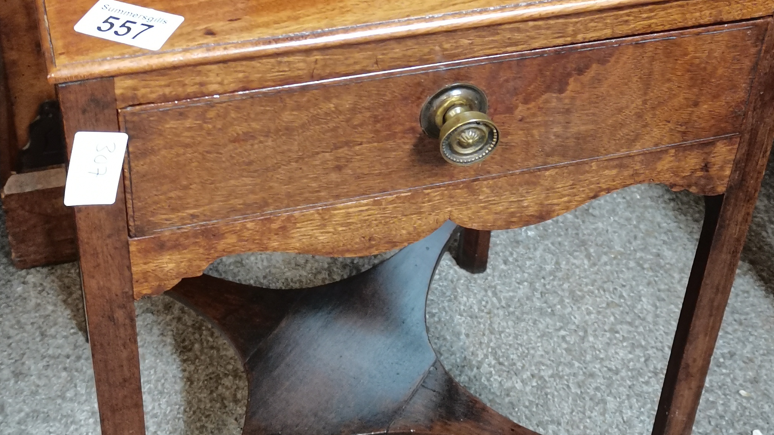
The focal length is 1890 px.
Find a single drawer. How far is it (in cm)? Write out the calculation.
Pixel: (394, 141)
Edge pixels: (132, 172), (754, 64)
Span in pixels = sqrt((754 - 132)^2 + (172 - 64)^2) = 631 px
Real span: about 36.5 cm
Depth = focal length * real span / span in pixels = 1890 * 36.5 / 631 = 109.3 cm
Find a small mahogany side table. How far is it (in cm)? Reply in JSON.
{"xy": [358, 100], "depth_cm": 106.9}
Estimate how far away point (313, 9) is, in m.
1.04
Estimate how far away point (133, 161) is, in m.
1.05
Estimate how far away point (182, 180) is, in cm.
106.5
